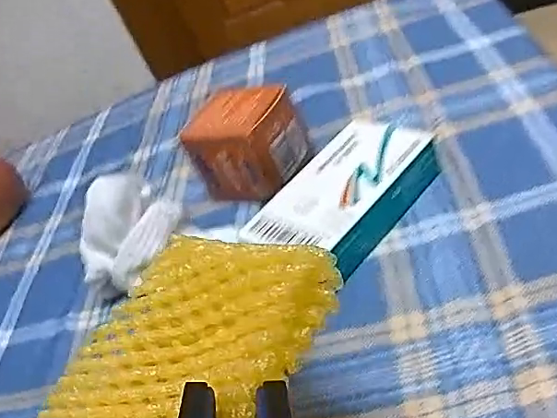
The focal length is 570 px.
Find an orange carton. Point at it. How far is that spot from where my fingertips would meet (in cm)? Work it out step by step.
Where the fingertips would meet: pixel (245, 410), depth ≈ 12.9 cm
Orange carton: pixel (243, 139), depth ≈ 26.3 cm
Forward = object depth - fingertip depth = 26.3 - 12.9 = 13.4 cm
Right of the fingertips ≈ 0.1 cm
Down from the fingertips ≈ -9.0 cm
Distance = √(forward² + right² + down²) = √(13.4² + 0.1² + (-9.0)²) = 16.1 cm
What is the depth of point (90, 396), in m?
0.160
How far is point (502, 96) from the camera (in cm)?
26.8
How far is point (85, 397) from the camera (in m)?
0.160
